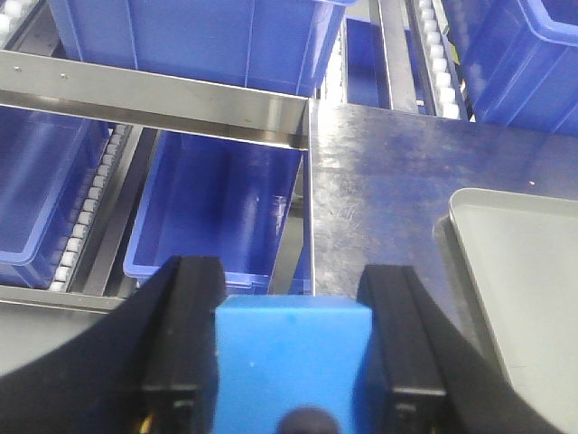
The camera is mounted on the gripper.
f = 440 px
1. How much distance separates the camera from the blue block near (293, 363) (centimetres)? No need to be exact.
9 centimetres
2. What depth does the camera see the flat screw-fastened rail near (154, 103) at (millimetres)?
584 millimetres
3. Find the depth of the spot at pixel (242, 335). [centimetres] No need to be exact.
9 centimetres
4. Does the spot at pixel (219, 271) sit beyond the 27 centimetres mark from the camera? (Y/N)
N
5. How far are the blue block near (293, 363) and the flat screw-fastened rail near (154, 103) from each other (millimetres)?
542 millimetres
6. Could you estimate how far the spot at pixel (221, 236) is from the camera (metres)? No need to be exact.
1.02 metres
